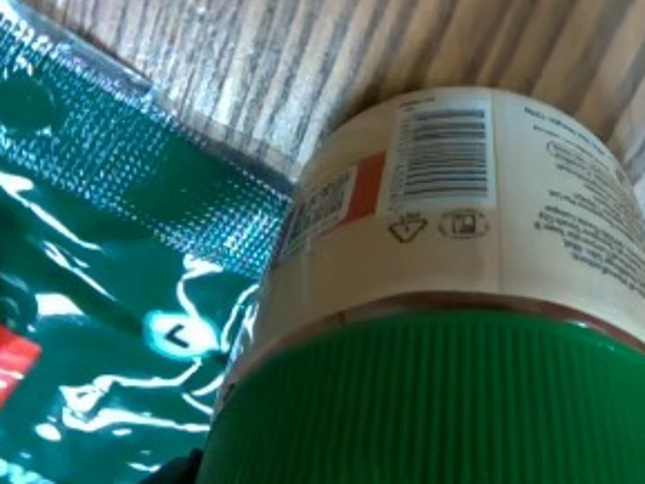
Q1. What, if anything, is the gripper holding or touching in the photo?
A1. Unclear; possibly the jar

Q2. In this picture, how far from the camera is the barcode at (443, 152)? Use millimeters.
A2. 102 millimeters

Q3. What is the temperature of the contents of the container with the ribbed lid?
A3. The temperature of the contents cannot be determined from the photo.

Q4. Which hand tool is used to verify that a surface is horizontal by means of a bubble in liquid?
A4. A spirit level

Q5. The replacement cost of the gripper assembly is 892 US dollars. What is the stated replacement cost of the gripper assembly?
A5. The stated replacement cost of the gripper assembly is 892 US dollars.

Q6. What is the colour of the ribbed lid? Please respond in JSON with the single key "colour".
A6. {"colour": "green"}

